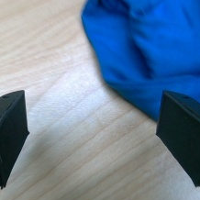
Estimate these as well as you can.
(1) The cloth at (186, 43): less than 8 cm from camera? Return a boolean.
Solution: false
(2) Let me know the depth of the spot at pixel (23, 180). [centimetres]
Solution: about 9.9 cm
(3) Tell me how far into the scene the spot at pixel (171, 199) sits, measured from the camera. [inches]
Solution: about 4.0 in
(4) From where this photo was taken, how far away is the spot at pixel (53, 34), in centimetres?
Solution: about 14.2 cm
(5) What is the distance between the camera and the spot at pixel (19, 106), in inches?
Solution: about 3.4 in
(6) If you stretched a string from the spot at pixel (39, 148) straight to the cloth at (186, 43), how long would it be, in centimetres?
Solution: about 11.6 cm
